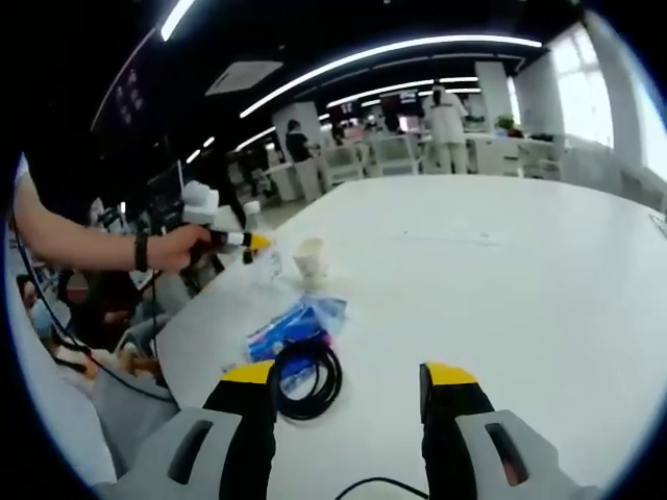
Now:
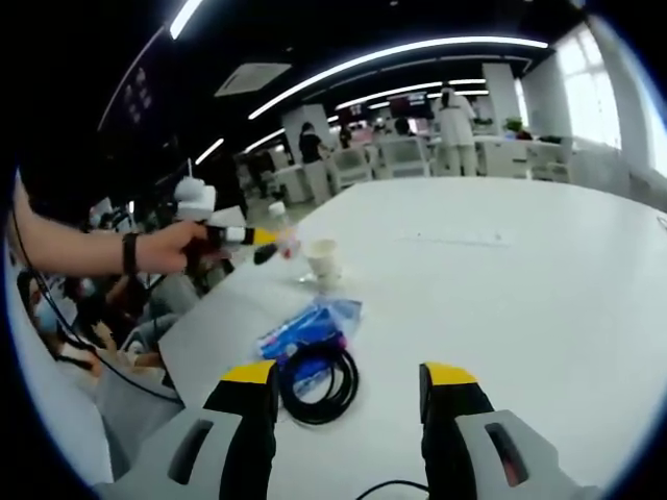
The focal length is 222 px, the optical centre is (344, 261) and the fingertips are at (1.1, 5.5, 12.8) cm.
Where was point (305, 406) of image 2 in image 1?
[292, 403]
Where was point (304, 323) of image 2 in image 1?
[291, 321]
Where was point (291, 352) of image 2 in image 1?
[277, 350]
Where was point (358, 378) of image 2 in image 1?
[342, 375]
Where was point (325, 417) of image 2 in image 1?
[310, 413]
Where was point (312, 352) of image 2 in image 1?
[297, 350]
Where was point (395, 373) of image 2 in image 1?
[379, 371]
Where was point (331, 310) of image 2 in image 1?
[316, 309]
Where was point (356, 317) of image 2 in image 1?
[341, 315]
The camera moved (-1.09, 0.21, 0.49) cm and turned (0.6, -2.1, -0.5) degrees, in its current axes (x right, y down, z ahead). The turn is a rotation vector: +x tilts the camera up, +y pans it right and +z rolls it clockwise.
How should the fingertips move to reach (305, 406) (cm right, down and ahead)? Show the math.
Same point in image 1: (292, 403)
Lens distortion: too large to triangulate
Depth by eye ≈ 22.5 cm
Right of the camera ≈ -4.7 cm
Down from the camera ≈ 17.7 cm
Offset = (right, down, depth) - fingertips = (-4.7, 17.7, 22.5) - (1.1, 5.5, 12.8) = (-5.8, 12.2, 9.7) cm
Is that point where the fingertips would close? no
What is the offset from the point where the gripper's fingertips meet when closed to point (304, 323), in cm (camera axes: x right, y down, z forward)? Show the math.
Same point in image 1: (291, 321)
Lens distortion: small
Without the rotation = (291, 321) rotated by (-0.6, 2.1, 0.5) degrees = (299, 323)
Parallax in x = 299 - 304 = -5 px, too small to triangulate
Depth by eye ≈ 32.8 cm
Right of the camera ≈ -6.1 cm
Down from the camera ≈ 9.6 cm
Offset = (right, down, depth) - fingertips = (-6.1, 9.6, 32.8) - (1.1, 5.5, 12.8) = (-7.2, 4.1, 20.0) cm
Is that point where the fingertips would close? no
